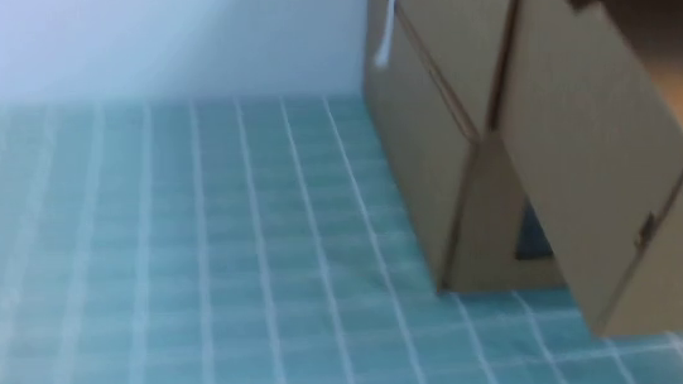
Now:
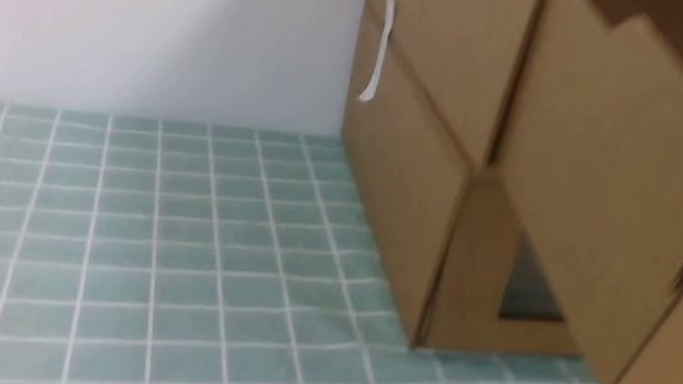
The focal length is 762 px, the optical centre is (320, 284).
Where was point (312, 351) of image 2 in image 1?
[349, 306]
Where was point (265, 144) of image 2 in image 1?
[291, 111]
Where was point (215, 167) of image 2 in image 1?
[247, 142]
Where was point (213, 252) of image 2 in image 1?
[254, 224]
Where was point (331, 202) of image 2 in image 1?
[357, 162]
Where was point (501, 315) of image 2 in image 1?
[517, 255]
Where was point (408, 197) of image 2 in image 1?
[423, 158]
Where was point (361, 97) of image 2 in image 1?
[376, 60]
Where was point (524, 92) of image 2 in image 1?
[511, 65]
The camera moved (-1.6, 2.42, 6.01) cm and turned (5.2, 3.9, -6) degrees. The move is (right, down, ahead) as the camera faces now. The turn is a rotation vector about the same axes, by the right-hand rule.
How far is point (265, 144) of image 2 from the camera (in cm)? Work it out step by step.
Match in image 1: (291, 111)
Lens distortion: small
With the camera's turn undone = (291, 111) rotated by (-5.2, -3.9, 6) degrees = (254, 177)
Parallax in y = 177 − 144 = 33 px
Pixels from centre = 177 − 284 = -107 px
Depth = (focal length × move down − pixels from centre × move ahead) / parallax = (762 × 2.42 − (-107) × 6.01) / 33 = (1844.04 − (-643.07)) / 33 = 2487.11 / 33 = 75.4 cm
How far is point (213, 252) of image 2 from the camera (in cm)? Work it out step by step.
Match in image 1: (254, 224)
Lens distortion: small
With the camera's turn undone = (254, 224) rotated by (-5.2, -3.9, 6) degrees = (205, 284)
Parallax in y = 284 − 252 = 32 px
Pixels from centre = 284 − 284 = 0 px
Depth = (focal length × move down − pixels from centre × move ahead) / parallax = (762 × 2.42 − 0 × 6.01) / 32 = (1844.04 − 0) / 32 = 1844.04 / 32 = 57.6 cm
